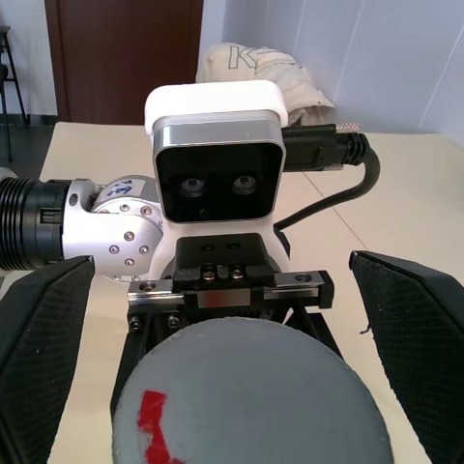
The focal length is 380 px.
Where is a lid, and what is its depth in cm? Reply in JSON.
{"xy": [251, 398], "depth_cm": 6.8}
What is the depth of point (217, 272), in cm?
13.1
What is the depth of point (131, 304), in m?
0.127
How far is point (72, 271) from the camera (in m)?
0.088
